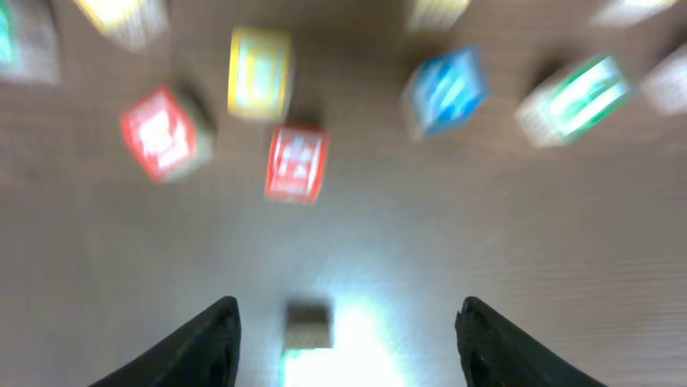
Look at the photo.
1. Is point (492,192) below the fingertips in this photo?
No.
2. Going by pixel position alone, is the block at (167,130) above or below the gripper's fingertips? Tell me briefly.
The block at (167,130) appears above the gripper's fingertips in the image.
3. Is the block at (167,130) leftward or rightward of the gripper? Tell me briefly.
The block at (167,130) is positioned to the gripper's left.
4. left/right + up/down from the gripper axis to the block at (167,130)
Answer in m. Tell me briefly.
The gripper should go 0.092m to the left and 0.022m up.
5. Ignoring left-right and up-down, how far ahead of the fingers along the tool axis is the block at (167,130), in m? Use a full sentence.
Counting only the direction the gripper points, the block at (167,130) is ahead of the jaw tips by 0.105m.
